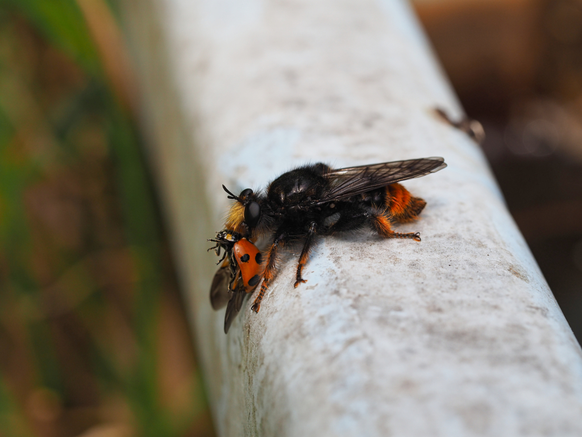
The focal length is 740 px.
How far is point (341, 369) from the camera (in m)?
0.055
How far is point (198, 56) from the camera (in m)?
0.091
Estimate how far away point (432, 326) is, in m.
0.056
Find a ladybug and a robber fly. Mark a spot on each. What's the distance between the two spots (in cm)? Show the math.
Ladybug: pixel (234, 272), depth: about 7.2 cm
Robber fly: pixel (326, 208), depth: about 7.6 cm
Difference in the image plane: about 1.1 cm
Depth difference = 7.6 - 7.2 = 0.4 cm
Total distance = sqrt(difference in the image plane^2 + depth difference^2) = sqrt(1.1^2 + 0.4^2) = 1.2 cm
